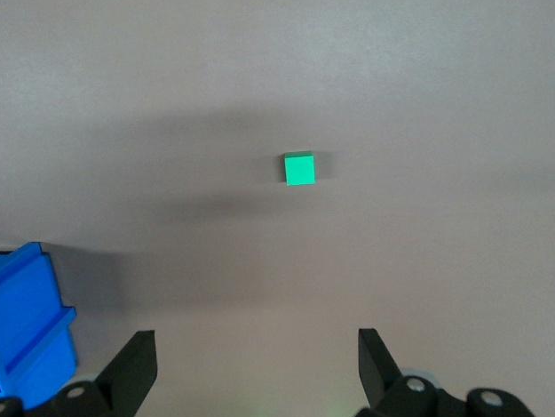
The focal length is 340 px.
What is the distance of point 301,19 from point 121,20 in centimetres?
21.3

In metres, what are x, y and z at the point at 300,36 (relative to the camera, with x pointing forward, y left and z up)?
(0.402, -0.027, 0.202)

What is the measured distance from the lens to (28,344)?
467 mm

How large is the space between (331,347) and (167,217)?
33.1 cm

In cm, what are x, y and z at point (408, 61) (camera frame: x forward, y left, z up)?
(40.7, -15.7, 17.5)

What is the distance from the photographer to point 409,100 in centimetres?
42.1

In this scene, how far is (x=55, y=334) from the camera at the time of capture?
510 millimetres

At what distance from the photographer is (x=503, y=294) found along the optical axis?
1.669ft

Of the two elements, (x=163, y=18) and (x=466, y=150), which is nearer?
(x=163, y=18)

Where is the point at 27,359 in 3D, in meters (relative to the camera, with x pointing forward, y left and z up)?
(0.456, 0.334, -0.202)

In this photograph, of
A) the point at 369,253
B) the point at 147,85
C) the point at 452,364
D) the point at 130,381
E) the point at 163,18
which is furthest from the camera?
the point at 452,364

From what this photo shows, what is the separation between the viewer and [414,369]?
56.0 cm

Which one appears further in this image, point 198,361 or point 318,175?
point 198,361

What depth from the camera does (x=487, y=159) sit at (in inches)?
17.39

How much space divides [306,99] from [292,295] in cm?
28.7

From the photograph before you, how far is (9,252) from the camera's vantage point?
521 mm

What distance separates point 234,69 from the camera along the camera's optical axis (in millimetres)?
418

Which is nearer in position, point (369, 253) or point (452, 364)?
point (369, 253)

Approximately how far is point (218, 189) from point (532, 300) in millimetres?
494

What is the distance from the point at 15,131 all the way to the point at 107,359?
0.39 m

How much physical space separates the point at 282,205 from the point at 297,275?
0.365 feet

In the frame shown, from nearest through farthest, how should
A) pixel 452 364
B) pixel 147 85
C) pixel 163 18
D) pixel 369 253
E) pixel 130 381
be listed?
pixel 130 381, pixel 163 18, pixel 147 85, pixel 369 253, pixel 452 364

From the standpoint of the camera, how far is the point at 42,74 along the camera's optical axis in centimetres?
42.9
